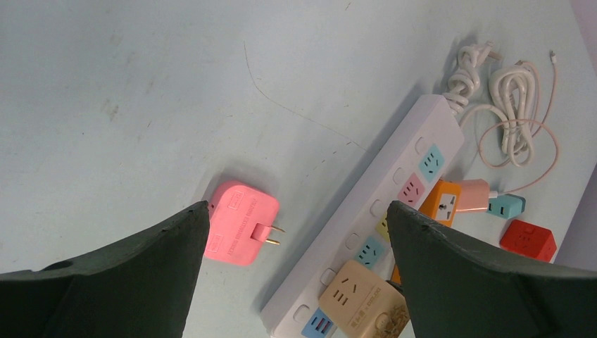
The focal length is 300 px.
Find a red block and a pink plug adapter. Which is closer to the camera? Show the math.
Red block: pixel (527, 239), depth ≈ 51.9 cm
Pink plug adapter: pixel (243, 208), depth ≈ 24.6 cm
Comparison: 24.6 < 51.9
Closer to the camera: pink plug adapter
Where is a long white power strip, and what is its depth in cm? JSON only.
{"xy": [405, 170], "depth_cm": 31.8}
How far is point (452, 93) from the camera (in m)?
0.354
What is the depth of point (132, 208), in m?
0.218
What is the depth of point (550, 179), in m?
0.607
